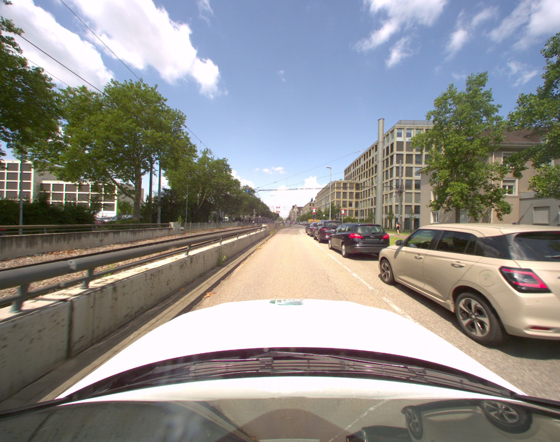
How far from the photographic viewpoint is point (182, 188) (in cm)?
4497

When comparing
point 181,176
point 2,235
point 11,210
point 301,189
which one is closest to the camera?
point 2,235

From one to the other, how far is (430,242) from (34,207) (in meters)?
27.6

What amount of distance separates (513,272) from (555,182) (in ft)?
51.3

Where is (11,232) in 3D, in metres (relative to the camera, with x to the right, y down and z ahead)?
(-11.06, 0.51, 8.51)

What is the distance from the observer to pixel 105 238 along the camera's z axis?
12730 millimetres

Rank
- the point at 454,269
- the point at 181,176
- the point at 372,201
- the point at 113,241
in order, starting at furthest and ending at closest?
the point at 372,201, the point at 181,176, the point at 113,241, the point at 454,269

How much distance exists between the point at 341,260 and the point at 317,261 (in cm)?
105

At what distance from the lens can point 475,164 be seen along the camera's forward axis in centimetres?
1910

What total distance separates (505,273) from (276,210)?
41290 millimetres

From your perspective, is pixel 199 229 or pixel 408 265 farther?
pixel 199 229

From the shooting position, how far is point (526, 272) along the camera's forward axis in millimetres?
2247

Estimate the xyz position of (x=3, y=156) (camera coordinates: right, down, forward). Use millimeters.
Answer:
(-22795, -5083, 17040)

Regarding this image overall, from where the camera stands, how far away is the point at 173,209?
126ft

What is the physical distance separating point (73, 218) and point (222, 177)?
98.1 feet

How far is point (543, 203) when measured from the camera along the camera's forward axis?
20177mm

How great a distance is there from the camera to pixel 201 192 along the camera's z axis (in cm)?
5070

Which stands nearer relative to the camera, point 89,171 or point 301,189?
point 89,171

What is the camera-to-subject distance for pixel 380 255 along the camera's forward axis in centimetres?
542

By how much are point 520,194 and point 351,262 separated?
89.1 ft

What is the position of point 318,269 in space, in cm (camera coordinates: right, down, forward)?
(106, 153, 649)

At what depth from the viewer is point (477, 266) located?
2657 millimetres

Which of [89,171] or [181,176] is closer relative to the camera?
[89,171]
